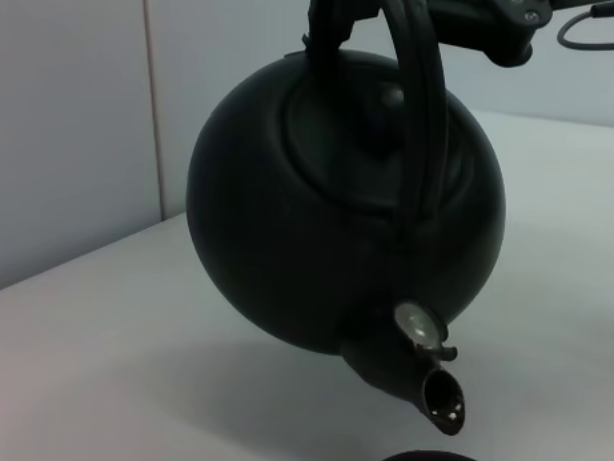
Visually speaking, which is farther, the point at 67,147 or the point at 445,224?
the point at 67,147

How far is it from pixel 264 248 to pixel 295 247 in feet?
0.037

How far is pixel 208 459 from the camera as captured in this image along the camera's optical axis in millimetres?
327

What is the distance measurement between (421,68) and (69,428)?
0.218 m

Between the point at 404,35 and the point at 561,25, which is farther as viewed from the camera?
the point at 561,25

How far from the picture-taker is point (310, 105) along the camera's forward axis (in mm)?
283

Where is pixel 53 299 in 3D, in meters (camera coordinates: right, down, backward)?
(-0.142, 0.038, -0.464)

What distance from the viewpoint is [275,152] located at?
0.274m

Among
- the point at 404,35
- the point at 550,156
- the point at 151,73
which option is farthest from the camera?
the point at 550,156

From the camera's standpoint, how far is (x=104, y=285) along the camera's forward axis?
0.479 meters

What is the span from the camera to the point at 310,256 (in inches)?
10.56

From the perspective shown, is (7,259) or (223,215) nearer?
(223,215)

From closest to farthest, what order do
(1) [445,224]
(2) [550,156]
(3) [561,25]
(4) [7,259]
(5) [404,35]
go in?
(5) [404,35] < (1) [445,224] < (4) [7,259] < (2) [550,156] < (3) [561,25]

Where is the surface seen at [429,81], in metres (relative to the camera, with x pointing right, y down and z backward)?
(0.036, -0.044, -0.237)

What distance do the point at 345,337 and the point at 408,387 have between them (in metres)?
0.038

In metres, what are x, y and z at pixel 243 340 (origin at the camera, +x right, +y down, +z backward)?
(-0.032, 0.056, -0.413)

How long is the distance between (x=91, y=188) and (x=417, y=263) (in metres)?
0.310

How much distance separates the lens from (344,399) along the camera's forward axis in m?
0.362

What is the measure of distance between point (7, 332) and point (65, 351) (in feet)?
0.136

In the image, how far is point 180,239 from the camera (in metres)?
0.543

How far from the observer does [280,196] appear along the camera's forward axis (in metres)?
0.271

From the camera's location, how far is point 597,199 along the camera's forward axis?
0.592 metres

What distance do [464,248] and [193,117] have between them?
0.344m
